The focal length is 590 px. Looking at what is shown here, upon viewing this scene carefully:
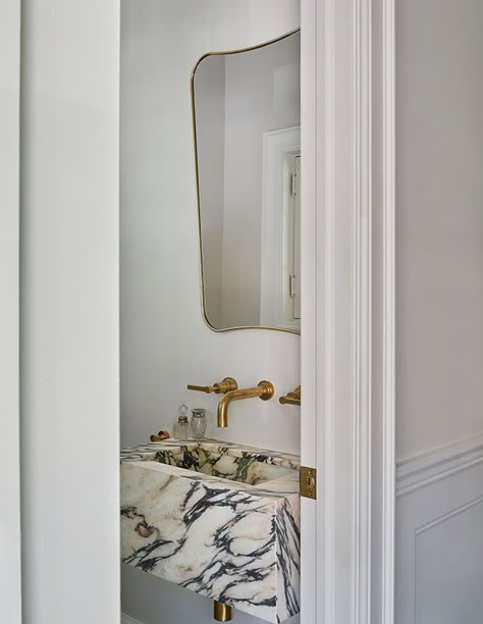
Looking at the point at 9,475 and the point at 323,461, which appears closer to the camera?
the point at 9,475

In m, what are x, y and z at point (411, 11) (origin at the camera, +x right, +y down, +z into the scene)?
(0.39, -0.69, 1.34)

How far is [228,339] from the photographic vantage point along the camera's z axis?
1.88m

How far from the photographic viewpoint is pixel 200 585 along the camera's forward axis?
139 cm

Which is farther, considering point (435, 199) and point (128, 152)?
point (128, 152)

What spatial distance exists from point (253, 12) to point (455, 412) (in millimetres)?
1307

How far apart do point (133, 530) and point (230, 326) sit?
68cm

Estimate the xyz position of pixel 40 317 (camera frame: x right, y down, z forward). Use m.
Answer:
(-0.11, 0.00, 0.31)

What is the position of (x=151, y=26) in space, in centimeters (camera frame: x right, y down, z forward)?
(-32, -103, 210)

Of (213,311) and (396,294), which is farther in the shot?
(213,311)

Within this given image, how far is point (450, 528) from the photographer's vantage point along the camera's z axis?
4.85ft

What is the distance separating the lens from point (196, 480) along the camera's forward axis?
143 centimetres

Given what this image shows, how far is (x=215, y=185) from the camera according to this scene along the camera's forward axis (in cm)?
195

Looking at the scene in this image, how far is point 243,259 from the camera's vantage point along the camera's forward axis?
73.4 inches

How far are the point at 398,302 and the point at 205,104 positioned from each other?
3.46ft

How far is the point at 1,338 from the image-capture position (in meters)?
0.29

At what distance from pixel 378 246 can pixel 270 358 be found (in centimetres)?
63

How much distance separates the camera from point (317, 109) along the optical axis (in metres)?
1.26

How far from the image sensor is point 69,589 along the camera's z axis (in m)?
0.32

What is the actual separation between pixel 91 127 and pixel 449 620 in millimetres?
1565

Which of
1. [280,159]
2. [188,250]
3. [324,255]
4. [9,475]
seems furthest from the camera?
[188,250]

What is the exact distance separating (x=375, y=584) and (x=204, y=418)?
31.7 inches

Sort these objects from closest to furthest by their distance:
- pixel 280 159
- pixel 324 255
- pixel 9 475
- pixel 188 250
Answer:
pixel 9 475 → pixel 324 255 → pixel 280 159 → pixel 188 250
